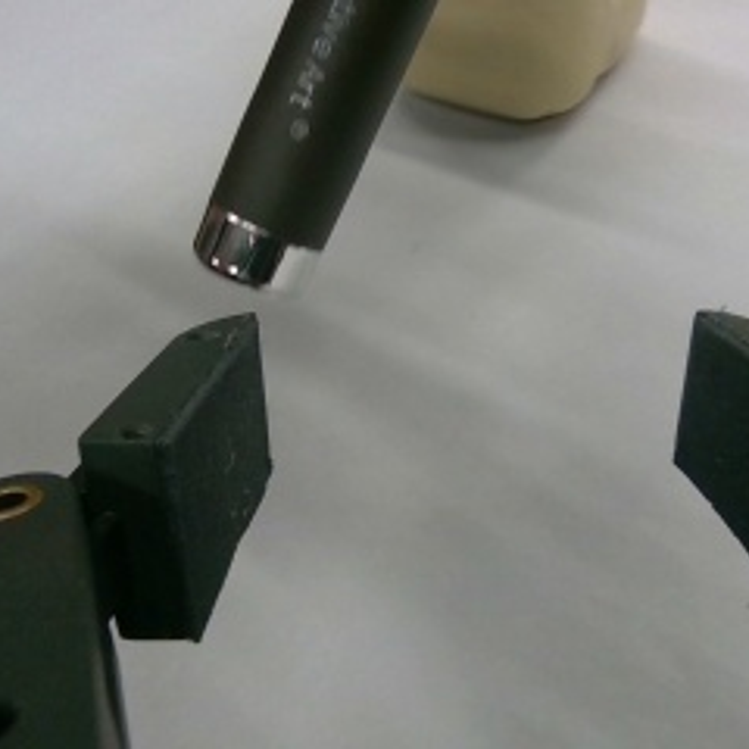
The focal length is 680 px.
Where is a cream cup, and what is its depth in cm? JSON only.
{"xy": [522, 54], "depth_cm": 21.8}
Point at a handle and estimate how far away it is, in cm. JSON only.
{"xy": [313, 126], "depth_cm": 9.8}
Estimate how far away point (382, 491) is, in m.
0.170
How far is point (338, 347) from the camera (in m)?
0.199
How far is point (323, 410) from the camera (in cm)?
18.7
